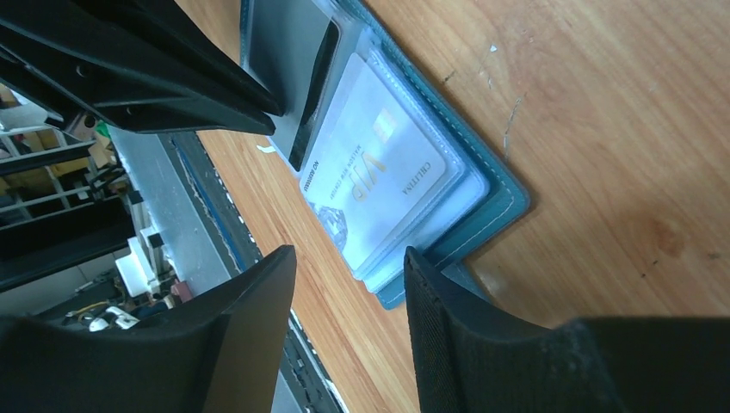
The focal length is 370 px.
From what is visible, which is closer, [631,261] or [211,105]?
[631,261]

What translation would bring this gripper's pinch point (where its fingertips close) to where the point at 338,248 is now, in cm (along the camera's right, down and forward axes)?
(-0.5, 0.2, 3.4)

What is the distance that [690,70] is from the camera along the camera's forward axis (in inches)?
2.87

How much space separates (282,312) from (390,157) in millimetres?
65

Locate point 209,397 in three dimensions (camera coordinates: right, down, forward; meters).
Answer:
(-0.028, 0.035, 0.067)

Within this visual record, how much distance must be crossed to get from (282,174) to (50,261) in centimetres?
436.6

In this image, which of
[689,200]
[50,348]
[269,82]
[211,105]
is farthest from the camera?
[269,82]

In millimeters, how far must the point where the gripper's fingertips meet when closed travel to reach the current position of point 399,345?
75

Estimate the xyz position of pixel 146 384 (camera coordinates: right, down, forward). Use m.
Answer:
(-0.031, 0.026, 0.053)

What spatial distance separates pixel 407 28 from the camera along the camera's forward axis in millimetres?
121

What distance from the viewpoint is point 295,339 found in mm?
327

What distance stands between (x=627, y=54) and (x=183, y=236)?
586 mm

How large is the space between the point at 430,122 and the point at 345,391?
235 mm

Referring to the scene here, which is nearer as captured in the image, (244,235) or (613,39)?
(613,39)

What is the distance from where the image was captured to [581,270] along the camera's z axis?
104 mm

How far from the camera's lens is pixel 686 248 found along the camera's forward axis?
83 mm

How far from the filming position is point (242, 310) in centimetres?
8.4

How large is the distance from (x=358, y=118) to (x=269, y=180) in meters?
0.128

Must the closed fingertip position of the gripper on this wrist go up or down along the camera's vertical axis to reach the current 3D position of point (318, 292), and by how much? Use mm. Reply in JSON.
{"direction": "down", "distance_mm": 40}

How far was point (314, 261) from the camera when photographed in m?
0.239

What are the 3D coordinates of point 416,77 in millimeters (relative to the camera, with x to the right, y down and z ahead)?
(17, -40, 118)

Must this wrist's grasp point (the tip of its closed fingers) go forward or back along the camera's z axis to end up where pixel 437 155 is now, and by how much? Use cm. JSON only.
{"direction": "back", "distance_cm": 3.3}

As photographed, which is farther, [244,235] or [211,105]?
[244,235]

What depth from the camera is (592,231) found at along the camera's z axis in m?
0.098

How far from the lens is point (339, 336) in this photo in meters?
0.249

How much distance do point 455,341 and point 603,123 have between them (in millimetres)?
64

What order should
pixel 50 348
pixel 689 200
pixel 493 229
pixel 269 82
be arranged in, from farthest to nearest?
pixel 269 82, pixel 493 229, pixel 689 200, pixel 50 348
